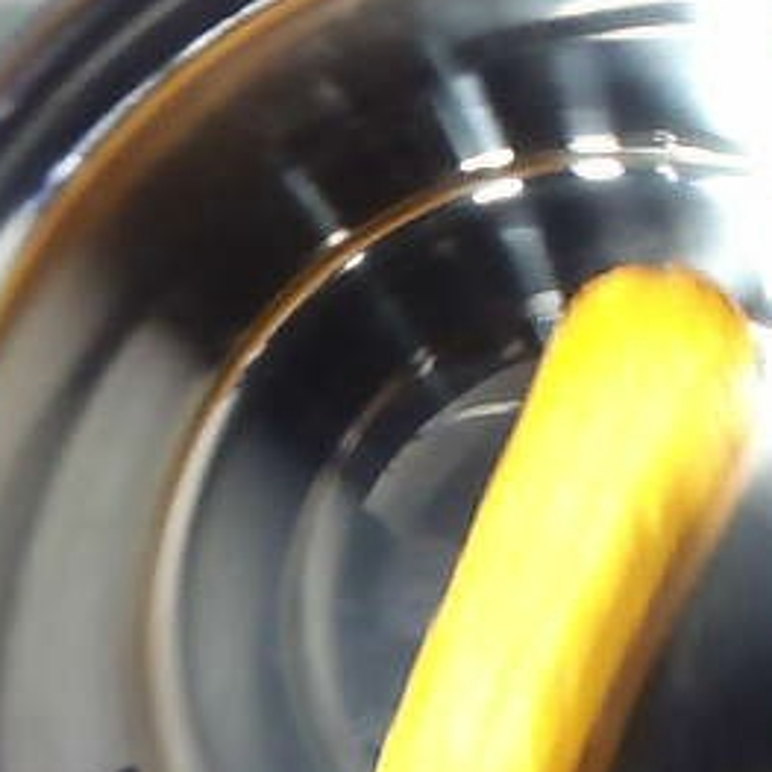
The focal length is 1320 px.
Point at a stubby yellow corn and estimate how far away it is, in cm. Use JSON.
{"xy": [606, 509], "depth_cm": 23.6}
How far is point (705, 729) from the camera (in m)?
0.278
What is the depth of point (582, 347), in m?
0.248
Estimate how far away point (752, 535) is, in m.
0.286
